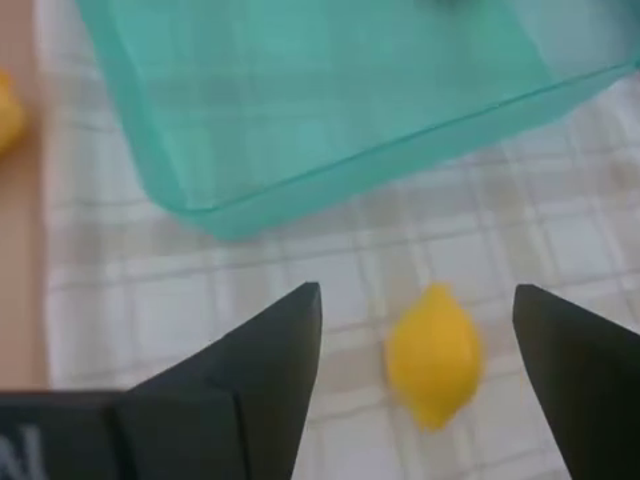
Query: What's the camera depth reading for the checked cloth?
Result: 9.9 inches
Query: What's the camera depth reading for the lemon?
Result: 6.9 inches
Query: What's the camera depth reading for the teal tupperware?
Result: 9.7 inches
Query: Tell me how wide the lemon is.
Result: 1.8 inches
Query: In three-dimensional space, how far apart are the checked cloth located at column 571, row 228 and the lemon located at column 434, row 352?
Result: 5.1 inches
